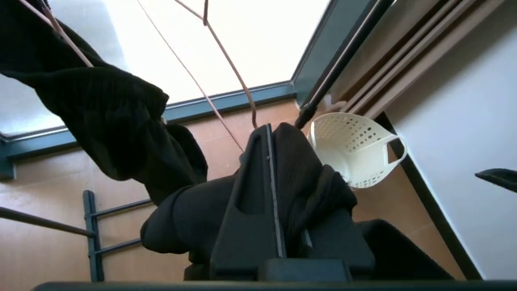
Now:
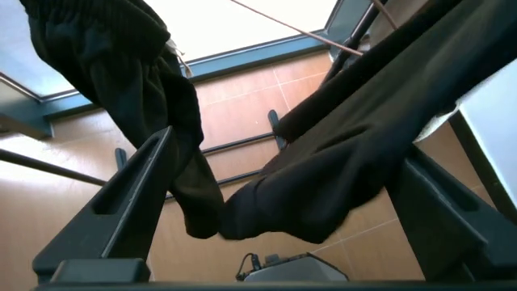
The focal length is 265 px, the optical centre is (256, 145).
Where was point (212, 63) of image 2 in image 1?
[187, 108]
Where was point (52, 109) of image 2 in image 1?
[18, 150]
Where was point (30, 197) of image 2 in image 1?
out of view
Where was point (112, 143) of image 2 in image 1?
[81, 185]
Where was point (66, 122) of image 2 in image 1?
[32, 163]
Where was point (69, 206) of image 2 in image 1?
[23, 254]
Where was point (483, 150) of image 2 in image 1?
[430, 191]
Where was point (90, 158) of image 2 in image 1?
[55, 201]
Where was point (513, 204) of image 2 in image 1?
[458, 240]
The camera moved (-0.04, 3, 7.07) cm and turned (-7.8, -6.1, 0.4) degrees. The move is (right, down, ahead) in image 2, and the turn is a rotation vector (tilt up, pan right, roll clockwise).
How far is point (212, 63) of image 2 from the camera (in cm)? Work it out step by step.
Same point in image 1: (187, 108)
Lens distortion: small
Without the rotation = (187, 108) rotated by (7.8, 6.1, -0.4) degrees = (215, 72)
Disparity in y = 72 - 63 = 9 px, too small to triangulate
Depth ≈ 138.5 cm
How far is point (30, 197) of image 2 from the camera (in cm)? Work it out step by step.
Same point in image 1: out of view, so can't triangulate
Depth ≈ 117.4 cm
